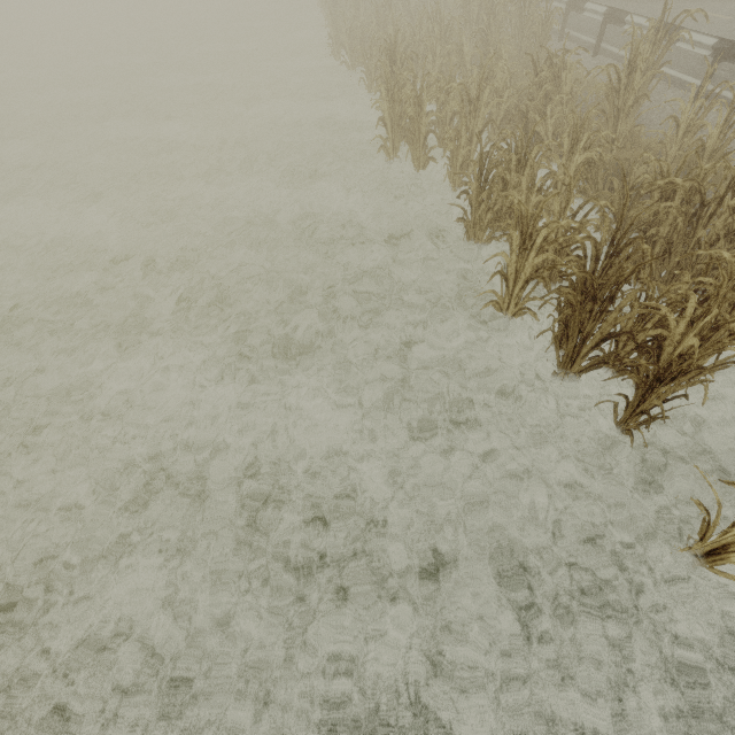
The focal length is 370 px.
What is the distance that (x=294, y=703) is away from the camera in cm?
299

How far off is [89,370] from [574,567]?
266 inches

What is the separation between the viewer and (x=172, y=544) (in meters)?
3.87

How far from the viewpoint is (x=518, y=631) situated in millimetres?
3100

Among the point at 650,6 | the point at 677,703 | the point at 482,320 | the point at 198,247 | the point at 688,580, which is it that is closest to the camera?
the point at 677,703

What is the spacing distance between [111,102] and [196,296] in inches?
556

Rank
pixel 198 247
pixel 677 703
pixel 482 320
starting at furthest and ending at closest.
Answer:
1. pixel 198 247
2. pixel 482 320
3. pixel 677 703

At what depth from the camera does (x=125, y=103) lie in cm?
1415

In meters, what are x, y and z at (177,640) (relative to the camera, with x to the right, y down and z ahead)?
(-1.73, 2.48, 3.34)

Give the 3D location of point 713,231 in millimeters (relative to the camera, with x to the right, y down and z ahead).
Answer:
(3780, -1486, 4012)

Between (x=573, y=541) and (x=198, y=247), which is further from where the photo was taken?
(x=198, y=247)

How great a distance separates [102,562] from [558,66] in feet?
34.3

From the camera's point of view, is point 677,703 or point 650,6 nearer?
point 677,703

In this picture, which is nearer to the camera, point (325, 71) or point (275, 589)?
point (275, 589)

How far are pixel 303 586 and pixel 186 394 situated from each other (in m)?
3.01

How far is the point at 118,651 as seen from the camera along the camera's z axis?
11.0 ft

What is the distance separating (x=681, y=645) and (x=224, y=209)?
966 cm

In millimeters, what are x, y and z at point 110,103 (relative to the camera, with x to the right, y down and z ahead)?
(-10035, -10304, 14367)

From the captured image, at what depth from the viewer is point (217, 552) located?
377cm

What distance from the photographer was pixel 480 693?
9.50ft

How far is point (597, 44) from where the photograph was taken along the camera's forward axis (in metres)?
10.1

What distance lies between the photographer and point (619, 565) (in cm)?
330

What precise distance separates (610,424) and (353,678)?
3.60 m
